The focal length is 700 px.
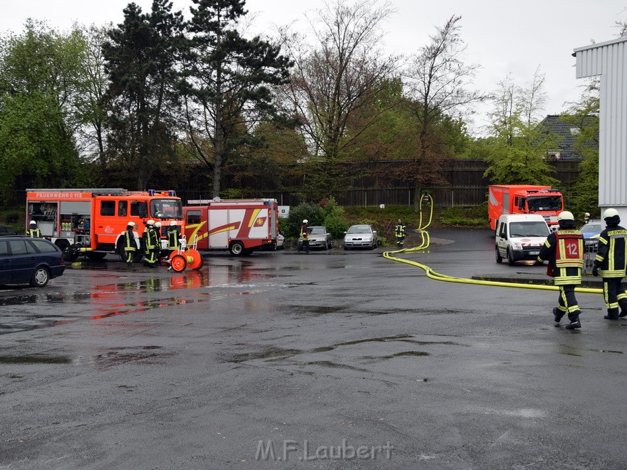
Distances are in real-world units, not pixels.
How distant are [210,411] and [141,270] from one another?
20875 millimetres

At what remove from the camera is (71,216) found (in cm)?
3148

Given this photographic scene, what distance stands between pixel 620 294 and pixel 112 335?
27.6 feet

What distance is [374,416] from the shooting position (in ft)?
20.2

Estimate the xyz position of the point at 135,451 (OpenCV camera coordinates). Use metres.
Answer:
(-1.37, 1.67, 5.40)

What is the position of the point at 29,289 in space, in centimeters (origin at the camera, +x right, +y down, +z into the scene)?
(-780, 149, 1923)

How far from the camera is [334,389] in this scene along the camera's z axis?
23.5 feet

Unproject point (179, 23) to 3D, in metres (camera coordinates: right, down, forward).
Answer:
(-9.44, -14.92, 49.15)

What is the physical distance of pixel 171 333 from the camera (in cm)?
1118

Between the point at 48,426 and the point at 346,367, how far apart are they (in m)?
3.44

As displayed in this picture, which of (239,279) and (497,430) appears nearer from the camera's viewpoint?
(497,430)

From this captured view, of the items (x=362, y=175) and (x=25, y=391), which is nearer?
(x=25, y=391)

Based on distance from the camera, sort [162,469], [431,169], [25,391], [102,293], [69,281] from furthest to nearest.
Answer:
[431,169]
[69,281]
[102,293]
[25,391]
[162,469]

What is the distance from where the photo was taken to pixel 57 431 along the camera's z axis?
594 centimetres

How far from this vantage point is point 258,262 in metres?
31.0

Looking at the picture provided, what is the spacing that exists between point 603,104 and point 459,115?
102ft

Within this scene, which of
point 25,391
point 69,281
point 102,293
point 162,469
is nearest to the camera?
point 162,469

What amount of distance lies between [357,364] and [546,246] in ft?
15.7

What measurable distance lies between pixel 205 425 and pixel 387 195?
49.6 meters

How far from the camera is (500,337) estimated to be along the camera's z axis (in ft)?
33.3

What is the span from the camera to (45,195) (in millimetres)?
31690

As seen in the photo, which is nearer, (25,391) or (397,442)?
(397,442)

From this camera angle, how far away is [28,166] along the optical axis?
52113 millimetres
